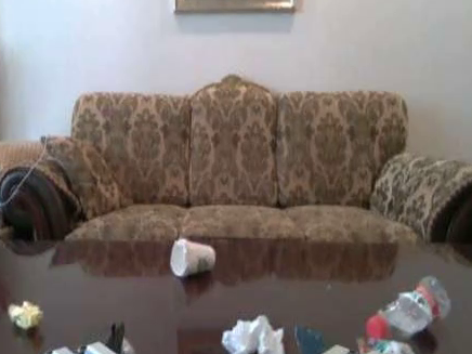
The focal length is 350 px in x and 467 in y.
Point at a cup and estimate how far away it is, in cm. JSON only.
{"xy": [191, 258], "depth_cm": 84.9}
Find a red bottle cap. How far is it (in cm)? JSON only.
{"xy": [376, 325], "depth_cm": 57.8}
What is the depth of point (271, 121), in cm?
206.9
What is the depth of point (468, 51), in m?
2.188
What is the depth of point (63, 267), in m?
0.925
